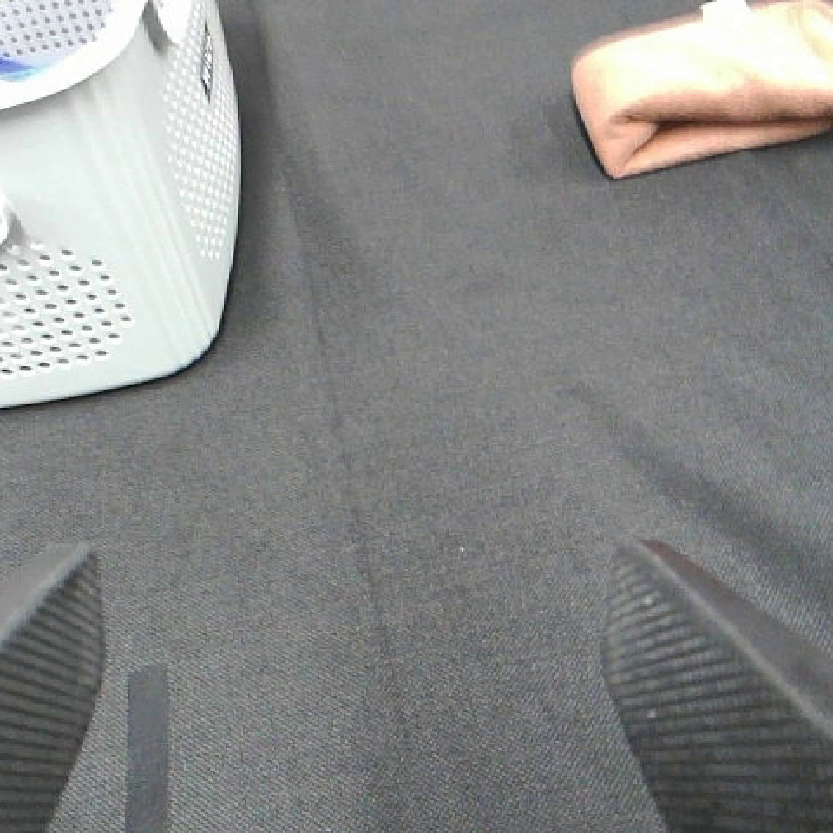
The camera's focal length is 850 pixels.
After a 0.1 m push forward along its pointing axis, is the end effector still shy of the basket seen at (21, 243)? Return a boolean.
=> True
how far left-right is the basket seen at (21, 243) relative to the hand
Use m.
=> Approximately 0.144 m left.
